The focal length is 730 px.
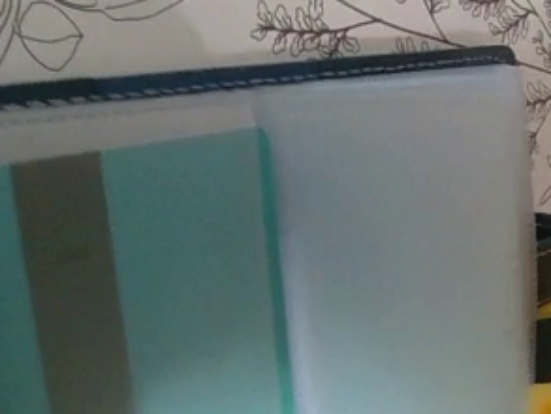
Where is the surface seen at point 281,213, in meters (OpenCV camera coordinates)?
(0.001, 0.001, 0.118)

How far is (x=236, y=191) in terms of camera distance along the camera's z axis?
11.1 centimetres

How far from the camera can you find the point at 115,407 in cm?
9.5

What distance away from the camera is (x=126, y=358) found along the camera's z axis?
0.315ft

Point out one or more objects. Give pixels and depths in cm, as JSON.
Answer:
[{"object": "teal card", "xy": [194, 398], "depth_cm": 10.5}]

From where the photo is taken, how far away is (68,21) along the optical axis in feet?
0.376

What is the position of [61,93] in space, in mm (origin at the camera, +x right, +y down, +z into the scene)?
(-32, -17, 114)

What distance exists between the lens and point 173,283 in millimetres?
102

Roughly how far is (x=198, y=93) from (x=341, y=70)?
3.2 cm

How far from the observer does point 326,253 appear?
0.374 feet

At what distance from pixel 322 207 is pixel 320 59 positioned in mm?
41

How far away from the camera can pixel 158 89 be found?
0.123 meters

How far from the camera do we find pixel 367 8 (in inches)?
5.83

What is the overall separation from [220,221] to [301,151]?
17 mm
